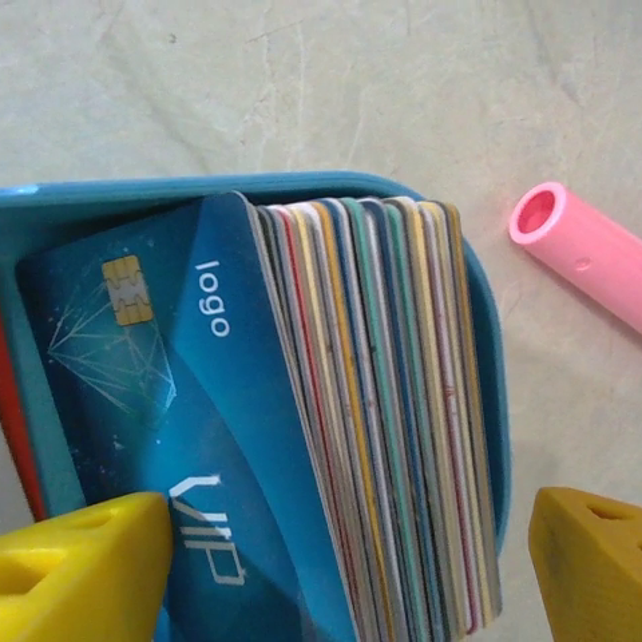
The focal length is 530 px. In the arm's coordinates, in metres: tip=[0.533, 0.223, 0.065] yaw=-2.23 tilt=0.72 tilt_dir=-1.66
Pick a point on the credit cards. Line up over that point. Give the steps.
Credit cards: pixel (363, 415)
Where the gripper would land: (351, 521)
Error right in the picture ≈ -0.002 m
Error up in the picture ≈ 0.020 m
Picture right, in the arm's axes = (cos(yaw), sin(yaw)) = (cos(-2.23), sin(-2.23)) = (-0.612, -0.790)
Picture up, in the arm's axes = (-sin(yaw), cos(yaw)) = (0.790, -0.612)
Move = error right × picture right + error up × picture up = -0.002 × (-0.612, -0.790) + 0.020 × (0.790, -0.612) = (0.017, -0.011) m
New position = tip + move = (0.533, 0.223) + (0.017, -0.011) = (0.550, 0.212) m
Distance to move = √(0.017² + (-0.011)²) = 0.02025 m
Lined up before the move (within 0.02 m)? 0.02025 ≥ 0.02, so no
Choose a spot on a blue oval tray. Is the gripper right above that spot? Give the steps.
Blue oval tray: pixel (2, 214)
Where the gripper would land: (351, 521)
Error right in the picture ≈ -0.048 m
Error up in the picture ≈ 0.052 m
Picture right, in the arm's axes = (cos(yaw), sin(yaw)) = (cos(-2.23), sin(-2.23)) = (-0.612, -0.790)
Picture up, in the arm's axes = (-sin(yaw), cos(yaw)) = (0.790, -0.612)
Move = error right × picture right + error up × picture up = -0.048 × (-0.612, -0.790) + 0.052 × (0.790, -0.612) = (0.070, 0.006) m
New position = tip + move = (0.533, 0.223) + (0.070, 0.006) = (0.603, 0.229) m
Distance to move = √(0.070² + 0.006²) = 0.070 m
Lined up (within 0.02 m)? 0.070 ≥ 0.02, so no
